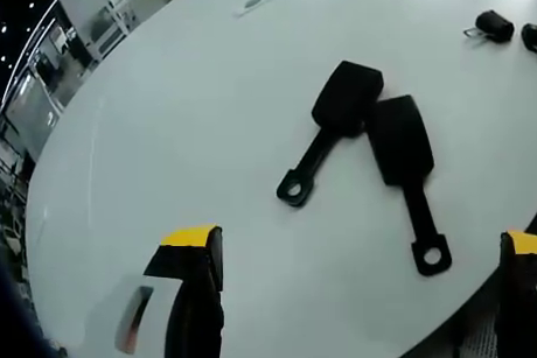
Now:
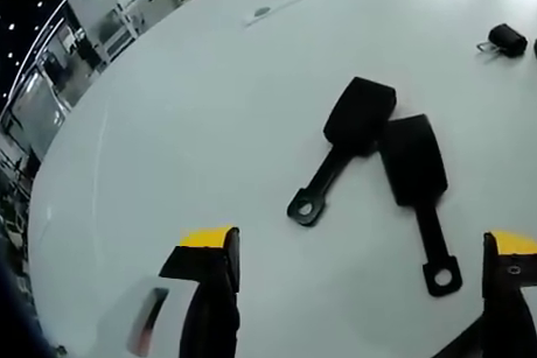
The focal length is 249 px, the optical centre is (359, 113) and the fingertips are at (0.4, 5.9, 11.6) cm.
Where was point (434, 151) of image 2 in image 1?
[420, 131]
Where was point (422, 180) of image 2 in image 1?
[408, 160]
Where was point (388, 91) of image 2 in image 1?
[374, 74]
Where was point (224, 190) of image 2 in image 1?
[215, 177]
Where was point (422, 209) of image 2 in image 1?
[409, 188]
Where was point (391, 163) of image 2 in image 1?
[378, 144]
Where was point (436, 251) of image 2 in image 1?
[424, 229]
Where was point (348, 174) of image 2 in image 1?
[336, 154]
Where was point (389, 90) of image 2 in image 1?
[376, 73]
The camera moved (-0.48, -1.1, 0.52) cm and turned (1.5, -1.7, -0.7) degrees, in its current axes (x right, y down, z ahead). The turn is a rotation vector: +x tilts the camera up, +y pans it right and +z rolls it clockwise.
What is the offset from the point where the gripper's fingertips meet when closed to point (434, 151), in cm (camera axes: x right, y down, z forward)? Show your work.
Same point in image 1: (420, 131)
Lens distortion: too large to triangulate
Depth ≈ 20.9 cm
Right of the camera ≈ 6.6 cm
Down from the camera ≈ 3.3 cm
From the fingertips = (right, down, depth) - fingertips = (6.6, 3.3, 20.9) - (0.4, 5.9, 11.6) = (6.2, -2.6, 9.3) cm
Would closing now pinch that exact spot? no
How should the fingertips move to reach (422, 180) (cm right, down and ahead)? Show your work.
Same point in image 1: (408, 160)
Lens distortion: too large to triangulate
Depth ≈ 19.8 cm
Right of the camera ≈ 5.2 cm
Down from the camera ≈ 5.5 cm
From the fingertips = (right, down, depth) - fingertips = (5.2, 5.5, 19.8) - (0.4, 5.9, 11.6) = (4.8, -0.4, 8.2) cm
Would closing now pinch that exact spot? no
